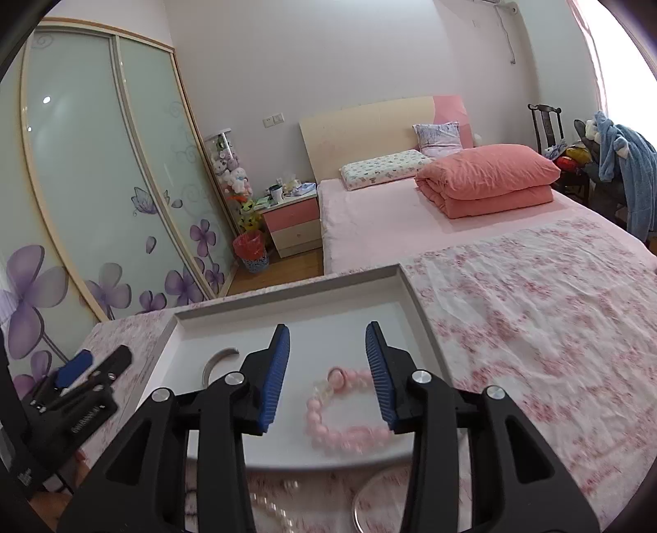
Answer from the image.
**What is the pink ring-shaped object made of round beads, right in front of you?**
A beaded bracelet

**How far does the spot at pixel 512,349 lie from the point of view of this shot? Roughly is fine.**
18 cm

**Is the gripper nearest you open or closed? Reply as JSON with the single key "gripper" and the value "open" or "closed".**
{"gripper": "open"}

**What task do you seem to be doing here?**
Sorting jewellery into a tray

**From this vantage point, how far off is the table at 534,312? Roughly is fine.**
20 cm

